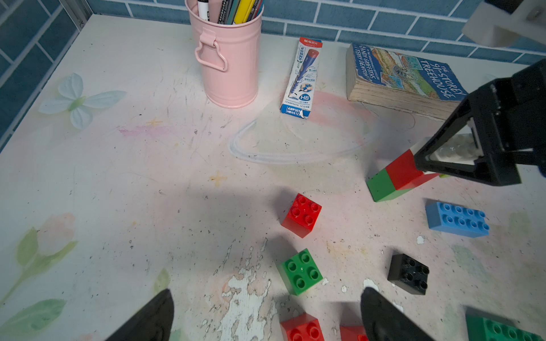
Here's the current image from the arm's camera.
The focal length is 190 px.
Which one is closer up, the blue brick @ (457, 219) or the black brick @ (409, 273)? black brick
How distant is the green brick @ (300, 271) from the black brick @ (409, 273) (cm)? 13.1
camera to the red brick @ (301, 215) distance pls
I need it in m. 0.219
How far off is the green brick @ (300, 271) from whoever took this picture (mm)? 195
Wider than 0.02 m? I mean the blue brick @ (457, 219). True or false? True
